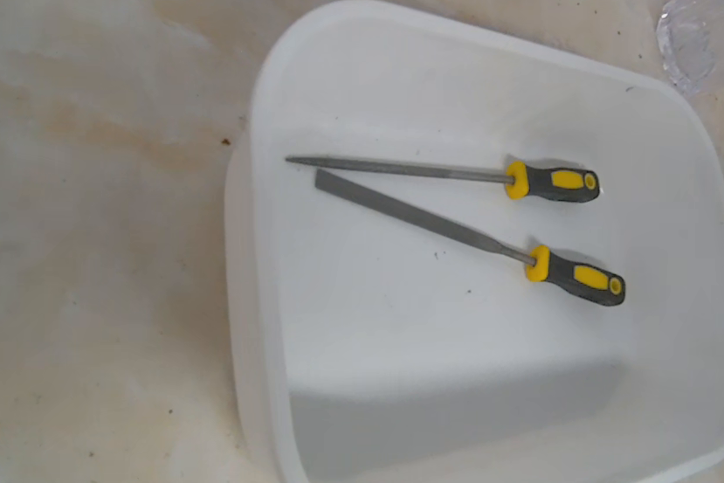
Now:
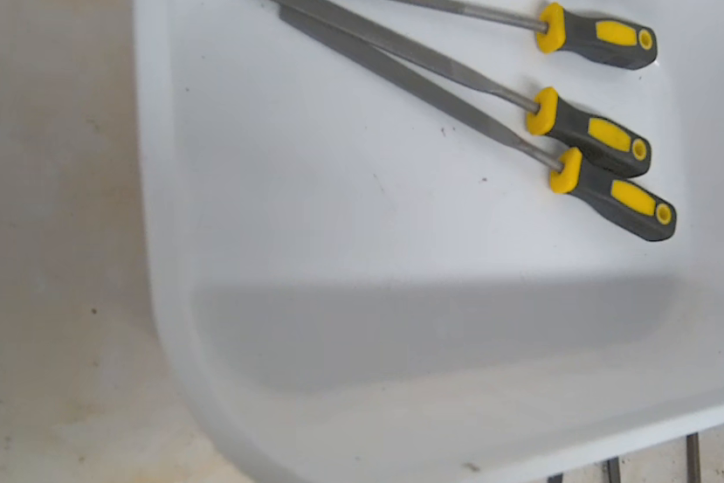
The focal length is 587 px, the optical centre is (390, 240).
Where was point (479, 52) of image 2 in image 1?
[464, 205]
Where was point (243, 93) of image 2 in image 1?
[292, 240]
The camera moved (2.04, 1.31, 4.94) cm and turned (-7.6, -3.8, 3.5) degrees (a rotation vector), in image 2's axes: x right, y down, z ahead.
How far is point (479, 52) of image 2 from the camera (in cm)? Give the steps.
In image 1: (464, 205)
Lens distortion: small, but non-square pixels can throw off triangulation
Depth: about 22.0 cm
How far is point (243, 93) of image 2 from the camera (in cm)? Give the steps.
In image 1: (292, 240)
Lens distortion: small, but non-square pixels can throw off triangulation
Depth: about 17.4 cm
